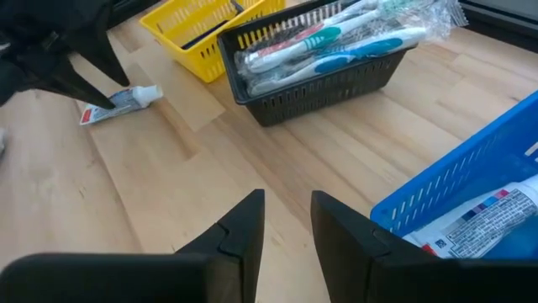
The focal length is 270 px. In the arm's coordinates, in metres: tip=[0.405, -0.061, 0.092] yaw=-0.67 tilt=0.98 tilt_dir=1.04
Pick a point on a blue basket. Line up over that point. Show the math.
Blue basket: at (492, 161)
Where the gripper would land: (313, 261)
Error right in the picture ≈ 0.135 m
Error up in the picture ≈ 0.058 m
Picture right, in the arm's axes = (cos(yaw), sin(yaw)) = (cos(-0.67), sin(-0.67)) = (0.784, -0.621)
Picture up, in the arm's axes = (-sin(yaw), cos(yaw)) = (0.621, 0.784)
Move = error right · picture right + error up · picture up = 0.135 · (0.784, -0.621) + 0.058 · (0.621, 0.784) = (0.142, -0.038) m
New position = tip + move = (0.405, -0.061) + (0.142, -0.038) = (0.547, -0.099) m
Length of the move = √(0.142² + (-0.038)²) = 0.147 m
Lined up before the move (within 0.02 m)? 0.147 ≥ 0.02, so no
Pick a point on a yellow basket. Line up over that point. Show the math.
Yellow basket: at (181, 19)
Where the gripper would land: (313, 261)
Error right in the picture ≈ -0.136 m
Error up in the picture ≈ 0.296 m
Picture right, in the arm's axes = (cos(yaw), sin(yaw)) = (cos(-0.67), sin(-0.67)) = (0.784, -0.621)
Picture up, in the arm's axes = (-sin(yaw), cos(yaw)) = (0.621, 0.784)
Move = error right · picture right + error up · picture up = -0.136 · (0.784, -0.621) + 0.296 · (0.621, 0.784) = (0.077, 0.317) m
New position = tip + move = (0.405, -0.061) + (0.077, 0.317) = (0.482, 0.256) m
Length of the move = √(0.077² + 0.317²) = 0.326 m
Lined up before the move (within 0.02 m)? 0.326 ≥ 0.02, so no
